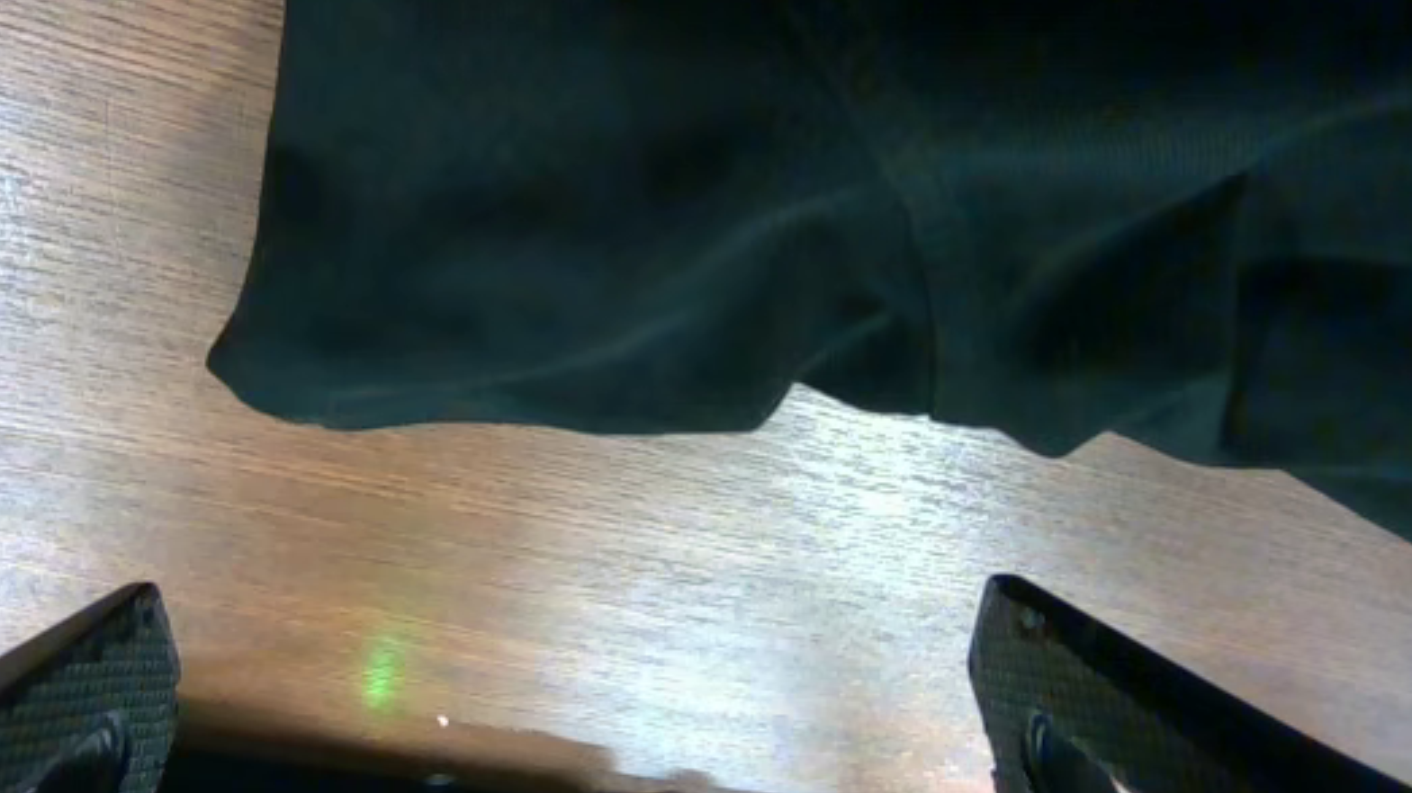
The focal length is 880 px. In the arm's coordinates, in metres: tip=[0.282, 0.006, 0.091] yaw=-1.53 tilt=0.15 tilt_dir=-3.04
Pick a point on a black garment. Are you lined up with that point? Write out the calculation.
Black garment: at (916, 117)
Going straight down, the gripper lands at: (573, 295)
Gap right in the image ≈ 0.047 m
Gap up in the image ≈ 0.037 m
Image right, in the arm's axes = (cos(yaw), sin(yaw)) = (cos(-1.53), sin(-1.53)) = (0.041, -0.999)
Image up, in the arm's axes = (-sin(yaw), cos(yaw)) = (0.999, 0.041)
Move = gap right × image right + gap up × image up = 0.047 × (0.041, -0.999) + 0.037 × (0.999, 0.041) = (0.039, -0.045) m
Target = tip + move = (0.282, 0.006) + (0.039, -0.045) = (0.321, -0.039) m
Length of the move = √(0.039² + (-0.045)²) = 0.060 m
Lined up (within 0.02 m)? 0.060 ≥ 0.02, so no
